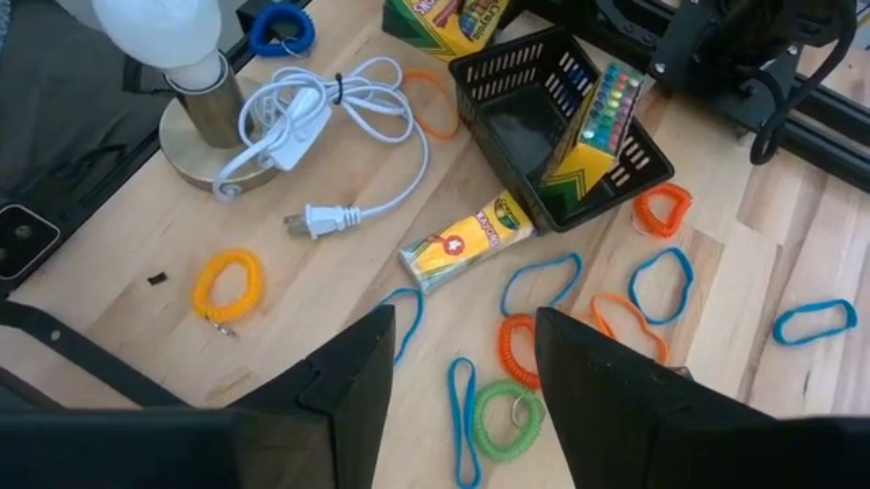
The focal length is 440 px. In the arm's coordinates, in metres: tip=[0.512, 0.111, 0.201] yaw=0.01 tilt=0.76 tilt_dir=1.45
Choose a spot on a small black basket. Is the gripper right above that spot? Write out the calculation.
Small black basket: at (510, 129)
Going straight down, the gripper lands at: (411, 390)
Offset right in the picture ≈ 0.081 m
Offset up in the picture ≈ 0.215 m
Picture right, in the arm's axes = (cos(yaw), sin(yaw)) = (cos(0.01), sin(0.01)) = (1.000, 0.010)
Picture up, in the arm's axes = (-sin(yaw), cos(yaw)) = (-0.010, 1.000)
Move = offset right · picture right + offset up · picture up = 0.081 · (1.000, 0.010) + 0.215 · (-0.010, 1.000) = (0.079, 0.216) m
Goal = tip + move = (0.512, 0.111) + (0.079, 0.216) = (0.591, 0.327) m
Length of the move = √(0.079² + 0.216²) = 0.230 m
Lined up (within 0.02 m)? 0.230 ≥ 0.02, so no
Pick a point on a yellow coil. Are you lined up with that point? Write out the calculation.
Yellow coil: at (223, 284)
Going straight down, the gripper lands at: (411, 390)
Offset right in the picture ≈ -0.133 m
Offset up in the picture ≈ 0.069 m
Picture right, in the arm's axes = (cos(yaw), sin(yaw)) = (cos(0.01), sin(0.01)) = (1.000, 0.010)
Picture up, in the arm's axes = (-sin(yaw), cos(yaw)) = (-0.010, 1.000)
Move = offset right · picture right + offset up · picture up = -0.133 · (1.000, 0.010) + 0.069 · (-0.010, 1.000) = (-0.134, 0.068) m
Goal = tip + move = (0.512, 0.111) + (-0.134, 0.068) = (0.378, 0.179) m
Length of the move = √((-0.134)² + 0.068²) = 0.150 m
Lined up (within 0.02 m)? 0.150 ≥ 0.02, so no
